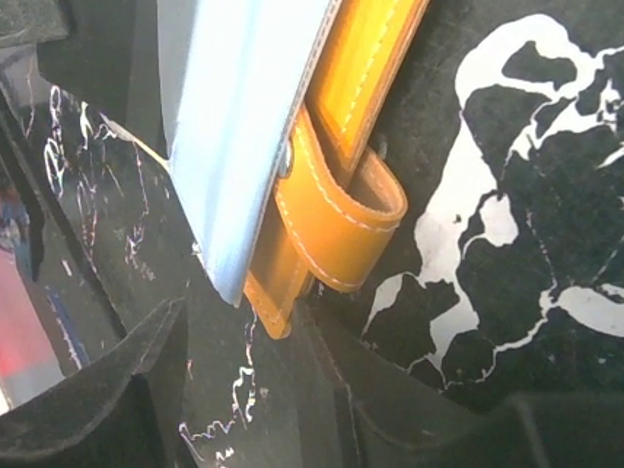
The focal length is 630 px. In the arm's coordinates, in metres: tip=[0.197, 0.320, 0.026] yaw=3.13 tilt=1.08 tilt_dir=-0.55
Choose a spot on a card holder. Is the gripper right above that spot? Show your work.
Card holder: at (334, 213)
Where the gripper would land: (257, 303)
Offset right in the image ≈ 0.032 m
Offset up in the image ≈ 0.034 m
Image right, in the arm's axes = (cos(yaw), sin(yaw)) = (cos(3.13), sin(3.13)) = (-1.000, 0.012)
Image up, in the arm's axes = (-sin(yaw), cos(yaw)) = (-0.012, -1.000)
Move = offset right × image right + offset up × image up = 0.032 × (-1.000, 0.012) + 0.034 × (-0.012, -1.000) = (-0.032, -0.034) m
Target = tip + move = (0.197, 0.320) + (-0.032, -0.034) = (0.165, 0.286) m
Length of the move = √((-0.032)² + (-0.034)²) = 0.047 m
Lined up (within 0.02 m)? 0.047 ≥ 0.02, so no
